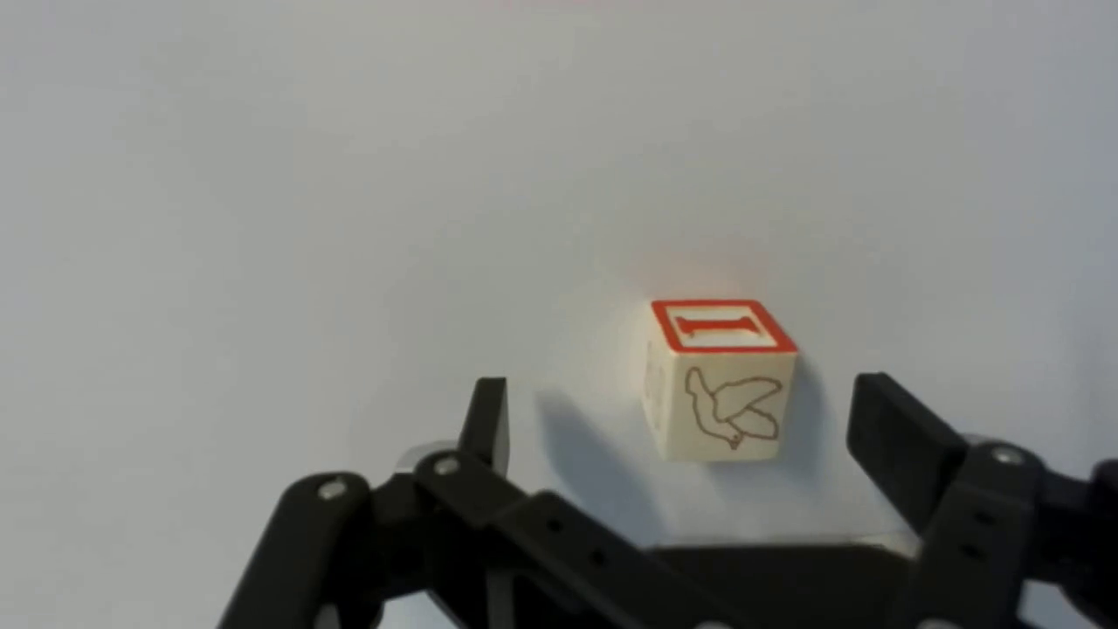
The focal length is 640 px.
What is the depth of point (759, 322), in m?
0.153
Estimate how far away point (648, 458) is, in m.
0.188
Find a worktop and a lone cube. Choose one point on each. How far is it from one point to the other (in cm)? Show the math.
Worktop: pixel (263, 218), depth ≈ 15.0 cm
Lone cube: pixel (729, 403), depth ≈ 14.4 cm
Difference across the image ≈ 11.6 cm
Depth difference = 15.0 - 14.4 = 0.6 cm
Distance = √(difference across the image² + depth difference²) = √(11.6² + 0.6²) = 11.6 cm
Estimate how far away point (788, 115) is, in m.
0.148
